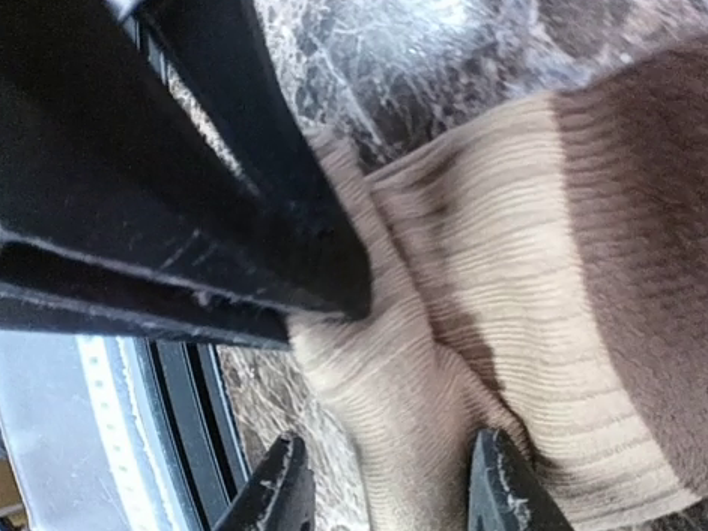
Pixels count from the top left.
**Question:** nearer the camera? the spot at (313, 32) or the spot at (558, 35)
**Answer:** The spot at (558, 35)

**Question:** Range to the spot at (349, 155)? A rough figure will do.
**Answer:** 10 cm

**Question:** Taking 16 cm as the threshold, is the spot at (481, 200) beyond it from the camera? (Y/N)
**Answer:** N

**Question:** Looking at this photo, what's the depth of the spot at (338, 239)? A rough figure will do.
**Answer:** 8 cm

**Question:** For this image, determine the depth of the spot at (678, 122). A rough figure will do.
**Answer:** 6 cm

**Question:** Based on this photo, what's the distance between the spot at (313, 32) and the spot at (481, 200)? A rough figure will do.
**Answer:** 6 cm

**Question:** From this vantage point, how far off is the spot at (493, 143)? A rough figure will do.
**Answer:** 8 cm

